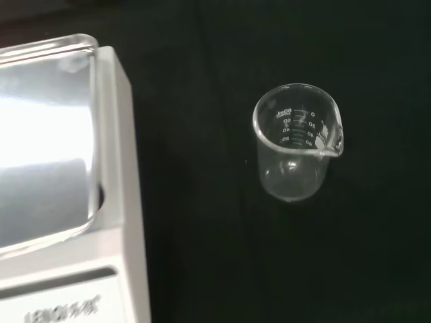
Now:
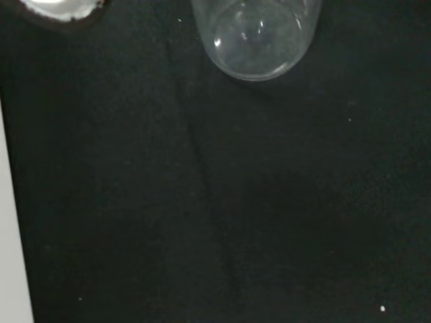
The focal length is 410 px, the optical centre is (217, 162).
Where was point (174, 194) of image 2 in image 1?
[237, 263]
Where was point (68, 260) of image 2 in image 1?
[172, 297]
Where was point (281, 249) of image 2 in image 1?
[299, 303]
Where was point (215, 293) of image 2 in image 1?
out of view
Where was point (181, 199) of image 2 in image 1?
[240, 267]
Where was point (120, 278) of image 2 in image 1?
[202, 310]
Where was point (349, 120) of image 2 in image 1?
[343, 230]
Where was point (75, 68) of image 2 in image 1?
[183, 183]
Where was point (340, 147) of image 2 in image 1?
[336, 246]
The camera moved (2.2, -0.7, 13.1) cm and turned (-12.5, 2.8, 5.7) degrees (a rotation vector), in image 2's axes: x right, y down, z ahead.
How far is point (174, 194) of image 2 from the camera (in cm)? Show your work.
Match in image 1: (237, 263)
Lens distortion: small
With the camera's turn undone = (237, 263) rotated by (12.5, -2.8, -5.7) degrees = (222, 170)
Disparity in x = 222 − 174 = 48 px
Pixels from centre = 222 − 217 = 5 px
Depth = (focal length × move right − pixels from centre × move ahead) ÷ disparity = (410 × 2.2 − 5 × 13.1) ÷ 48 = (902 − 65.5) ÷ 48 = 836.5 ÷ 48 = 17.4 cm
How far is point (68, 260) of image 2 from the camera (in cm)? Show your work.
Match in image 1: (172, 297)
Lens distortion: small
With the camera's turn undone = (172, 297) rotated by (12.5, -2.8, -5.7) degrees = (163, 208)
Disparity in x = 163 − 68 = 95 px
Pixels from centre = 163 − 217 = -54 px
Depth = (focal length × move right − pixels from centre × move ahead) ÷ disparity = (410 × 2.2 − (-54) × 13.1) ÷ 95 = (902 − (-707.4)) ÷ 95 = 1609.4 ÷ 95 = 16.9 cm
